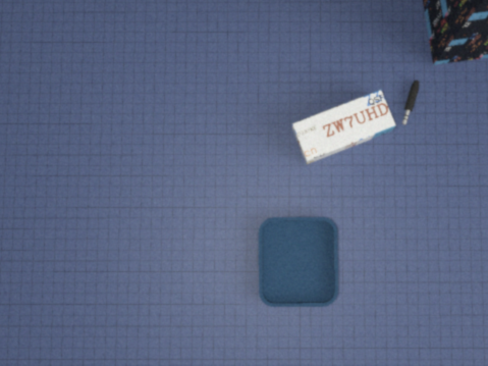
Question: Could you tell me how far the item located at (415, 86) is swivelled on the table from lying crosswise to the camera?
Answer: ~72°

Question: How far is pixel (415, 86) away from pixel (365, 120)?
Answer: ~6 cm

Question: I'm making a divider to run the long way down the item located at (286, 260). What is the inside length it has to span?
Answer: ~7 cm

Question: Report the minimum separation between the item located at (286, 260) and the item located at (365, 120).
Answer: ~5 cm

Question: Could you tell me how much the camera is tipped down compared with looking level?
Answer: ~82°

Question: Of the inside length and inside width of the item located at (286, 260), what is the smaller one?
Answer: ~6 cm

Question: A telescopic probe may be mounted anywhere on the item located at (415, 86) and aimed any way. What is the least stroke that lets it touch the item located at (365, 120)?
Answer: ~1 cm

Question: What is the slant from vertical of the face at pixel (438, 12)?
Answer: ~0°

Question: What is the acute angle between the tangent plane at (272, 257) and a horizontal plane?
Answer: ~0°

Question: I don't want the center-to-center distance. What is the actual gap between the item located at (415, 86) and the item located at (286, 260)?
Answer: ~11 cm

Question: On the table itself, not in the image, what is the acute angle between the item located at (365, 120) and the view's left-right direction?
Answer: ~21°

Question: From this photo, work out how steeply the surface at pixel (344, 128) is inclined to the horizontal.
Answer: ~0°

